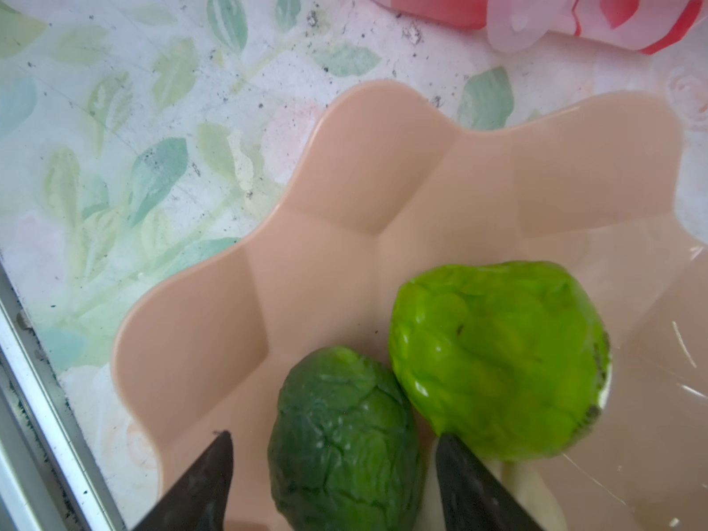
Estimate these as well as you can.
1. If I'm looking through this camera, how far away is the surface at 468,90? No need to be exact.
Around 18 centimetres
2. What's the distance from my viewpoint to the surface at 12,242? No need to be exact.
Around 14 centimetres
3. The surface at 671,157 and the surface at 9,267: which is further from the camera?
The surface at 9,267
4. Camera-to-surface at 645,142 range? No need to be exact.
Around 11 centimetres
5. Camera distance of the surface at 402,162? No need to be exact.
Around 11 centimetres
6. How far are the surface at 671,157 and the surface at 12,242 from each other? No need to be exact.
Around 28 centimetres
